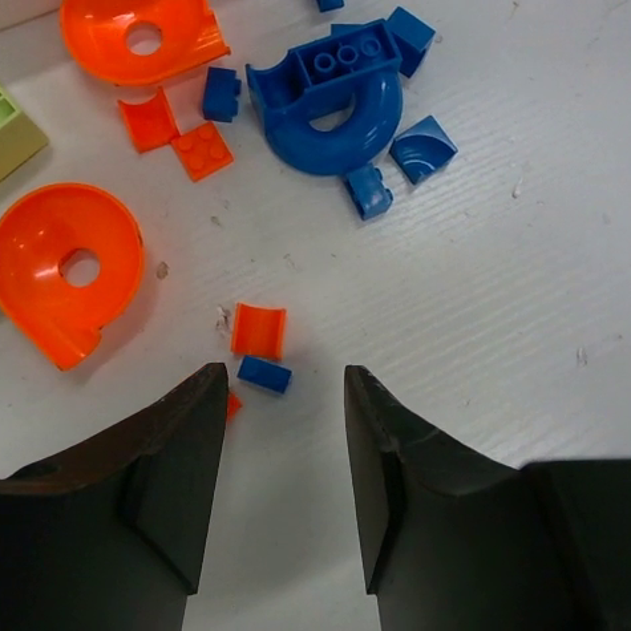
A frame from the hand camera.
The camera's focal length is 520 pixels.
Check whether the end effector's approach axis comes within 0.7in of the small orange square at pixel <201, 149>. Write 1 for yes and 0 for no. 0
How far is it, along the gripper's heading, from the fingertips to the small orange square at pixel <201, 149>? 2.9in
